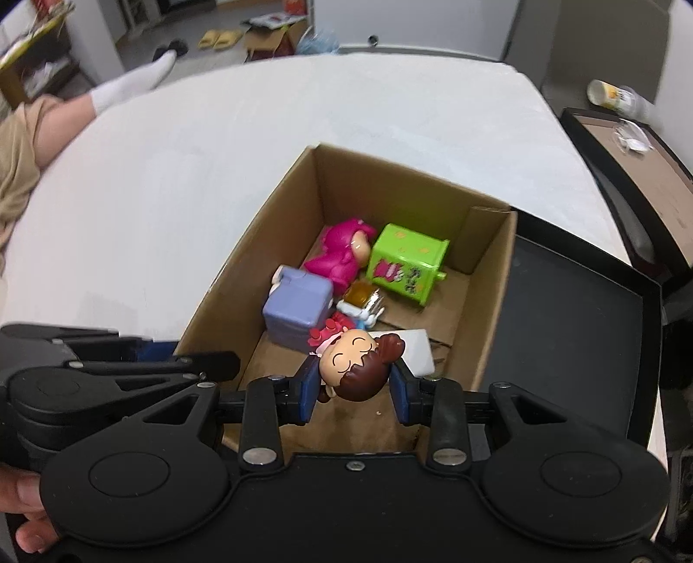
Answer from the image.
Straight-line distance, the surface at (468, 79) to the white table @ (182, 182): 47.2 centimeters.
Straight-line distance, the surface at (392, 253) to the surface at (432, 114): 28.0 centimeters.
Straight-line distance, the surface at (595, 396) to the surface at (437, 385): 27.5 centimeters.
Straight-line distance, the surface at (583, 427) to the surface at (137, 383): 14.9 centimeters.
Measured from the camera, the surface at (392, 253) is 23.5 centimeters away.
The z-distance from the camera to the white table @ (182, 182) is 34.2 centimeters.
